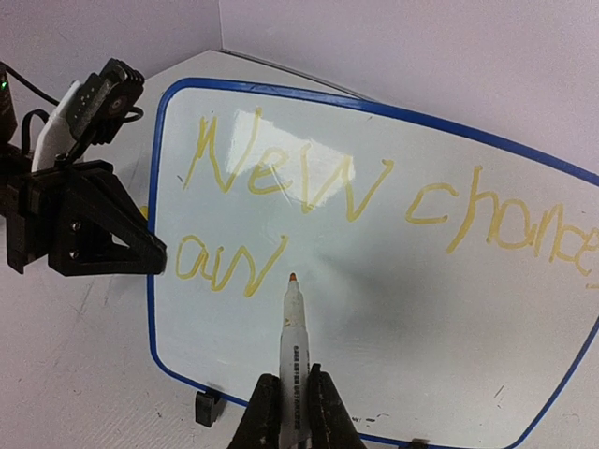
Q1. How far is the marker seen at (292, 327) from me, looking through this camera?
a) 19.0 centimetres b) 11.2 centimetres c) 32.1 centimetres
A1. b)

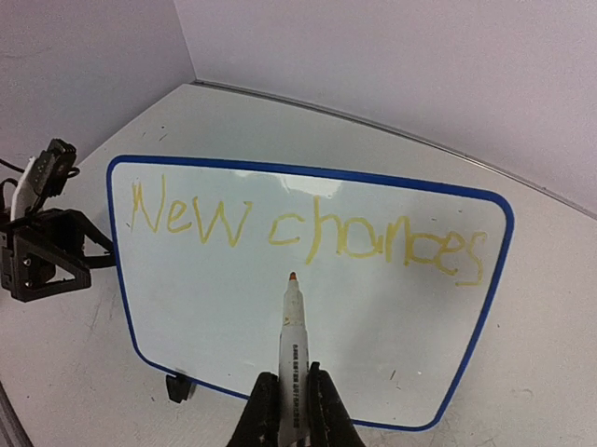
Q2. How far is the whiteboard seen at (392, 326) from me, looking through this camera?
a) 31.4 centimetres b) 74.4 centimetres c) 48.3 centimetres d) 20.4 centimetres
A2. d)

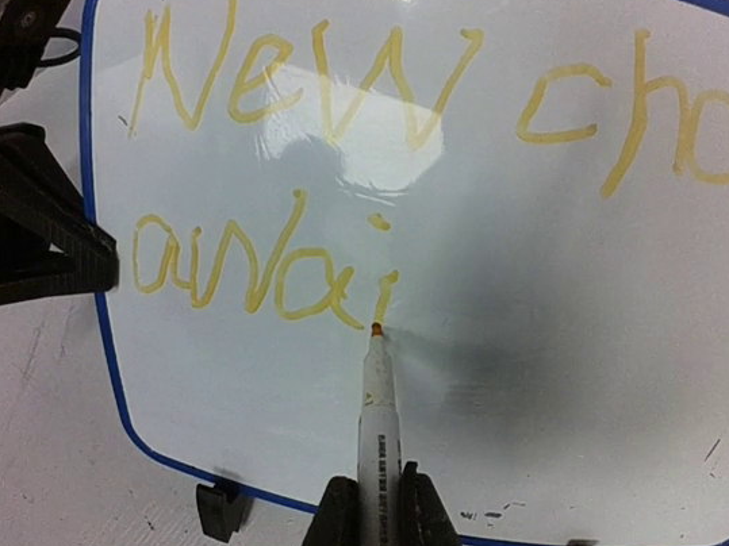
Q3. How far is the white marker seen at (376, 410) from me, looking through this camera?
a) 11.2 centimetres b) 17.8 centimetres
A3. a)

